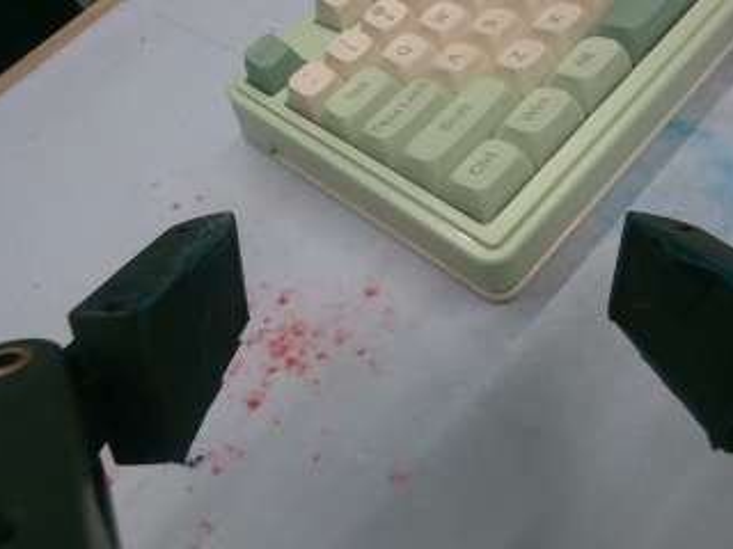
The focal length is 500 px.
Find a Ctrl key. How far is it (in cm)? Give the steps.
Pixel: (493, 174)
Opposite edges: (460, 209), (516, 148)
Span in the image = √((516 - 460)² + (209 - 148)²) = 83 px
Actual span ≈ 2.2 cm
Depth = focal length × actual span / span in the image = 500 × 2.2 / 83 = 13.3 cm
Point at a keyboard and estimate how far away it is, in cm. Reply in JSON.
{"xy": [466, 113], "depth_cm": 14.8}
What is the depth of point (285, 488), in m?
0.137
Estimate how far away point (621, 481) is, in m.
0.114
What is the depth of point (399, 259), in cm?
16.6
